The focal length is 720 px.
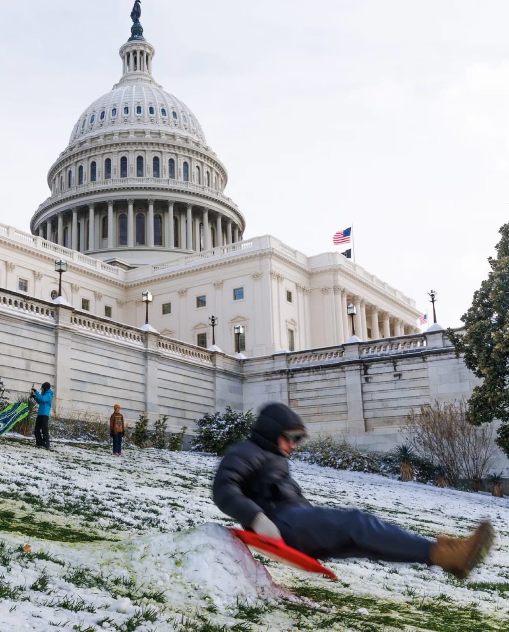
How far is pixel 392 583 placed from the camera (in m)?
8.34

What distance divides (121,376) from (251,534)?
28.1 meters

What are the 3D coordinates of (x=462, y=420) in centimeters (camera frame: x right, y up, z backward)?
(936, -469, -3247)

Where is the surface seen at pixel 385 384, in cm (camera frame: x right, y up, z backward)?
(678, -353, -3738)

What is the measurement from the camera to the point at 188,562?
6.55 m

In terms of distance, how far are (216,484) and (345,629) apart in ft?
5.29

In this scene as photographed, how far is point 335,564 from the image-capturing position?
9.27 meters

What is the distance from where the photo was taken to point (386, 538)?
18.2ft

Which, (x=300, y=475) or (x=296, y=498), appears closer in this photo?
(x=296, y=498)

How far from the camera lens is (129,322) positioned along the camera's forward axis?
7344 cm

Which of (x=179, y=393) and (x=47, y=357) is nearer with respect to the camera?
(x=47, y=357)

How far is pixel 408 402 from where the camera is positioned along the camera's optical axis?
120ft

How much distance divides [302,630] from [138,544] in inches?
74.3

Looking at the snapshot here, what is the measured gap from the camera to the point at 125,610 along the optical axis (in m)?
5.73

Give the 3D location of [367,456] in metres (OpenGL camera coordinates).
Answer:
(4.95, -6.20, -31.78)

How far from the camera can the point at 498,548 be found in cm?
1345

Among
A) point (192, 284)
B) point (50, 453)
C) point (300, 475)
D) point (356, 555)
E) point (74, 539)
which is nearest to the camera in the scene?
point (356, 555)

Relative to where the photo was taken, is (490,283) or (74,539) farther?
(490,283)

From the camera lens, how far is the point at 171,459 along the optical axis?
2467 centimetres

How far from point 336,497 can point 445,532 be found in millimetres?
5436

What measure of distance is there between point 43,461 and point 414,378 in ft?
75.4

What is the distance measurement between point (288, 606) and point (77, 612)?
1914mm

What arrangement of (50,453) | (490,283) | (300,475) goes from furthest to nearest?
(490,283) > (300,475) > (50,453)
